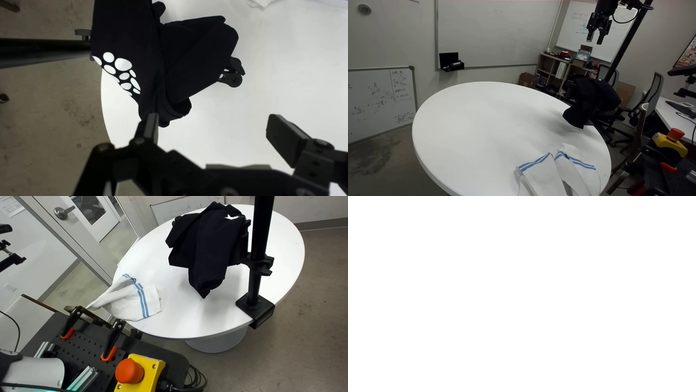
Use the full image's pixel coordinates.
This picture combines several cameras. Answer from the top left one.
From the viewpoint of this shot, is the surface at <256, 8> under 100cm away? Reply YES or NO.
YES
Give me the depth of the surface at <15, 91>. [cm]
About 139.6cm from the camera.
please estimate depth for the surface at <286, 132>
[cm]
Around 13.5cm.
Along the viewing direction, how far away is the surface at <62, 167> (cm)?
It's about 156.6cm away.
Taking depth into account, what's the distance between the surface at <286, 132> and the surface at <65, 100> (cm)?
It's about 152.1cm.
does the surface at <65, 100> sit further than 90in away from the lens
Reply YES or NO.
NO
